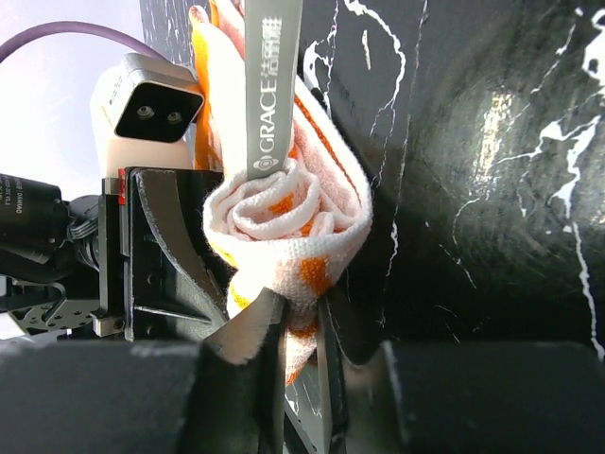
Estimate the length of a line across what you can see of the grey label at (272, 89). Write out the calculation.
Real span ≈ 1.3 cm
Edges: (246, 89), (293, 89)
Apparent span = 293 − 246 = 47 px
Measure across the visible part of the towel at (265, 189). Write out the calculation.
Real span ≈ 5.2 cm
Edges: (207, 197), (365, 177)
Apparent span = √((365 − 207)² + (197 − 177)²) = 159 px
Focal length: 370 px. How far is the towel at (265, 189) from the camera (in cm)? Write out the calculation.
Depth = focal length × real span ÷ apparent span = 370 × 5.2 ÷ 159 = 12.1 cm
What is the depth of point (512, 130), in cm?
7.3
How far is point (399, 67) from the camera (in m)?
0.098
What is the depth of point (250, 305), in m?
0.105
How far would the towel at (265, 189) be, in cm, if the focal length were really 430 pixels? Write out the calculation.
Depth = focal length × real span ÷ apparent span = 430 × 5.2 ÷ 159 = 14.1 cm
